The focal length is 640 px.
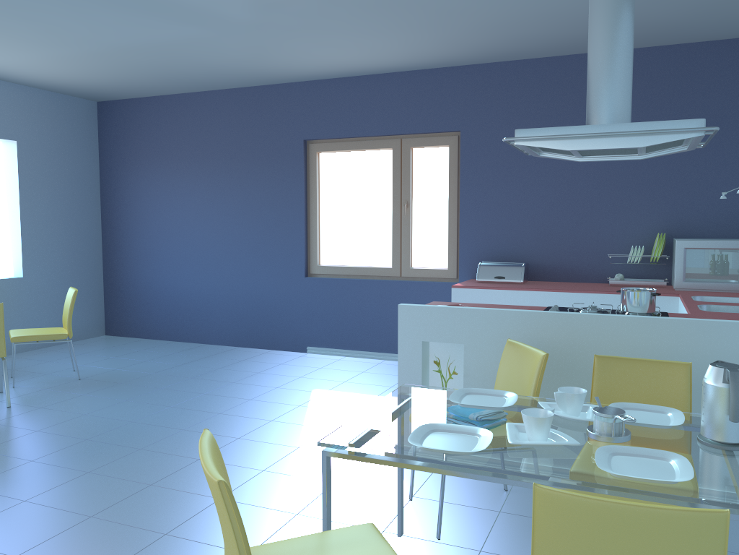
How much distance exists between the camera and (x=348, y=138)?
18.9 feet

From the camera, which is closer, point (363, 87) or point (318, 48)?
point (318, 48)

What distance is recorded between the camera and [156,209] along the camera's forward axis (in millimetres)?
6586

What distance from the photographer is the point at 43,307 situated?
6.26 metres

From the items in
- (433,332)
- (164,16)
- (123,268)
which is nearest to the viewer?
(433,332)

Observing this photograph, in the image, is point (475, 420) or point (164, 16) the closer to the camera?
point (475, 420)

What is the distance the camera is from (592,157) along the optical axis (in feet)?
11.1

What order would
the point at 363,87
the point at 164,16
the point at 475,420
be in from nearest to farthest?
the point at 475,420
the point at 164,16
the point at 363,87

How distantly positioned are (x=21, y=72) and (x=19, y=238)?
1.52m

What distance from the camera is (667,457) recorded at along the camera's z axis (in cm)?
167

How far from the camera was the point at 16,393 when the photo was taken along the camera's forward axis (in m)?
4.59

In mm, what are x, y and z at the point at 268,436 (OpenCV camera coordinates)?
(-577, 907, 3666)

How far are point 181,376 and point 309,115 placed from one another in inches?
100

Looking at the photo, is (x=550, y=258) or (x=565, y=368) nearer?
(x=565, y=368)

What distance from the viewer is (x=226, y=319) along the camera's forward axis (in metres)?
6.35

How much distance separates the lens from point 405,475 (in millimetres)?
3096

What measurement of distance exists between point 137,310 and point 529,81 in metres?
4.52

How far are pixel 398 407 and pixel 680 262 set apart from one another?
3.05m

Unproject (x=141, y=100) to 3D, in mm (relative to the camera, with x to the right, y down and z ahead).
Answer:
(-2330, -1813, 6549)

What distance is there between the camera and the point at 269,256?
6099mm

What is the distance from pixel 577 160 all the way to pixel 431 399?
1.81 meters

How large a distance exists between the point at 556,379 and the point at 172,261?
4638mm

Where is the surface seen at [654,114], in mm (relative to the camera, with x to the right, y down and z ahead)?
(2102, -1198, 4712)
